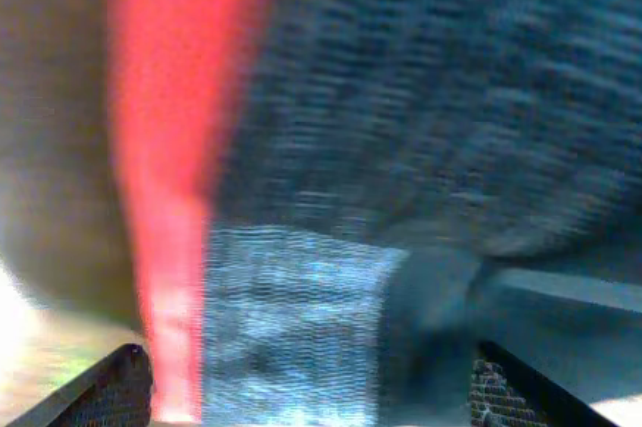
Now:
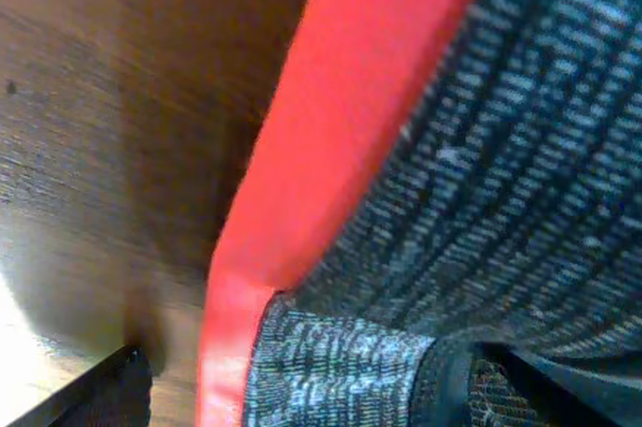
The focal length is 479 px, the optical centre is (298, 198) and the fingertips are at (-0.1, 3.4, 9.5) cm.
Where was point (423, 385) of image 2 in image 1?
[387, 312]
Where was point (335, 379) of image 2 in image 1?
[292, 307]
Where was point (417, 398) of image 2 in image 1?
[382, 325]
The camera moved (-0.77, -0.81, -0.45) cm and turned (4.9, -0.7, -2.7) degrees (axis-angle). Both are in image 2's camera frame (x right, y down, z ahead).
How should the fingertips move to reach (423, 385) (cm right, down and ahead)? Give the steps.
In image 1: (387, 312)
Lens distortion: small
With the camera's turn undone = (387, 312) rotated by (-4.9, 0.7, 2.7) degrees = (389, 361)
Disparity in x = 389 − 423 = -34 px
Pixels from centre = 389 − 298 = 91 px
Depth = (focal length × move right − pixels from centre × move ahead) ÷ disparity = (479 × (-0.77) − 91 × (-0.45)) ÷ (-34) = (-368.83 − (-40.95)) ÷ (-34) = -327.88 ÷ (-34) = 9.6 cm
Right of the camera = (x − centre x) × depth ÷ focal length = (423 − 298) × 9.6 ÷ 479 = 2.5 cm
Down from the camera = (y − centre y) × depth ÷ focal length = (385 − 198) × 9.6 ÷ 479 = 3.7 cm
Offset = (right, down, depth) − fingertips = (2.5, 3.7, 9.6) − (-0.1, 3.4, 9.5) = (2.6, 0.3, 0.1) cm
Is that point where the fingertips would close? maybe
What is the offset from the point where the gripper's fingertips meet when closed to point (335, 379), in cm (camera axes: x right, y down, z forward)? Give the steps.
In image 1: (292, 307)
Lens distortion: small
With the camera's turn undone = (292, 307) rotated by (-4.9, 0.7, 2.7) degrees = (292, 351)
Disparity in x = 292 − 335 = -43 px
Pixels from centre = 292 − 298 = -6 px
Depth = (focal length × move right − pixels from centre × move ahead) ÷ disparity = (479 × (-0.77) − (-6) × (-0.45)) ÷ (-43) = (-368.83 − 2.7) ÷ (-43) = -371.53 ÷ (-43) = 8.6 cm
Right of the camera = (x − centre x) × depth ÷ focal length = (335 − 298) × 8.6 ÷ 479 = 0.7 cm
Down from the camera = (y − centre y) × depth ÷ focal length = (379 − 198) × 8.6 ÷ 479 = 3.2 cm
Offset = (right, down, depth) − fingertips = (0.7, 3.2, 8.6) − (-0.1, 3.4, 9.5) = (0.8, -0.2, -0.9) cm
Is that point where the fingertips would close? yes
